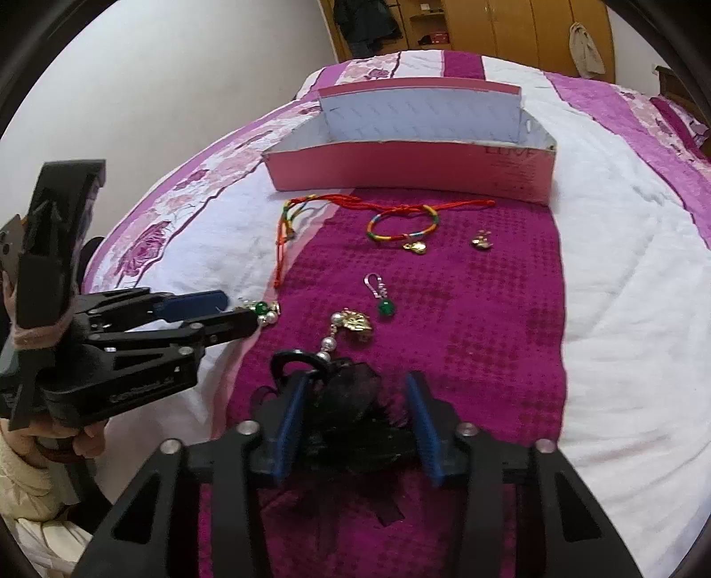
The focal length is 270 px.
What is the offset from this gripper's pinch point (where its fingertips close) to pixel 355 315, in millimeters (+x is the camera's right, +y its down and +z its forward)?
(-1, -33, 16)

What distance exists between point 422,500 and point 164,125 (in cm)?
196.2

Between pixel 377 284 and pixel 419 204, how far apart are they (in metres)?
0.09

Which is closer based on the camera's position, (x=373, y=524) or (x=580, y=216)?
(x=373, y=524)

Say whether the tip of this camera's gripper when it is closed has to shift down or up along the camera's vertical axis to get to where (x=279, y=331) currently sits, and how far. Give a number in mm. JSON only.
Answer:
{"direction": "up", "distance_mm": 23}

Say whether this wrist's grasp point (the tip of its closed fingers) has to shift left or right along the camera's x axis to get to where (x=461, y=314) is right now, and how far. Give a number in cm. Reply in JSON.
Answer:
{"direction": "right", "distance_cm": 5.3}

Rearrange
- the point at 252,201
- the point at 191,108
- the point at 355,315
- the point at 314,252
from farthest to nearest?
the point at 191,108 → the point at 252,201 → the point at 314,252 → the point at 355,315

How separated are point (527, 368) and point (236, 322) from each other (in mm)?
161

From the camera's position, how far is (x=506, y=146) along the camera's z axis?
153mm

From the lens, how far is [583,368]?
9.7 centimetres

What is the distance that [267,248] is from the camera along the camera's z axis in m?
0.20

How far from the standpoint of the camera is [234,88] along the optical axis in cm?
138.3

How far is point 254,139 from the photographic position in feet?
1.52

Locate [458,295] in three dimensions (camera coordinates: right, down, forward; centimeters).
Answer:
(5.6, -0.7, 14.0)

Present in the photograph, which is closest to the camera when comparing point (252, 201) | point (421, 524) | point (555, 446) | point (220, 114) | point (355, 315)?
point (555, 446)

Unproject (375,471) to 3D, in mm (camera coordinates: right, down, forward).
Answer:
(8, 69, 101)

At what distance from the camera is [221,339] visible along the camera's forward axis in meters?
0.15

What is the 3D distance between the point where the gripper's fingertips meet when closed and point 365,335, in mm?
25

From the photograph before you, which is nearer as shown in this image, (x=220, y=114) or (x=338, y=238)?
(x=338, y=238)

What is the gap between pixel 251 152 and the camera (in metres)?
0.41

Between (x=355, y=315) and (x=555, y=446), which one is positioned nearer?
(x=555, y=446)

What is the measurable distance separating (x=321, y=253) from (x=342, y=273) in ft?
0.09

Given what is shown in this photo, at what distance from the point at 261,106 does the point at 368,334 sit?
2400 millimetres

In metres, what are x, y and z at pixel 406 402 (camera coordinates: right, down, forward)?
(0.021, 0.040, 0.109)

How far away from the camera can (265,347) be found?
153 millimetres

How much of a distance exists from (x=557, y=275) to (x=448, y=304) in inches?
2.96

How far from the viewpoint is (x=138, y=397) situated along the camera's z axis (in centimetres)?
8.2
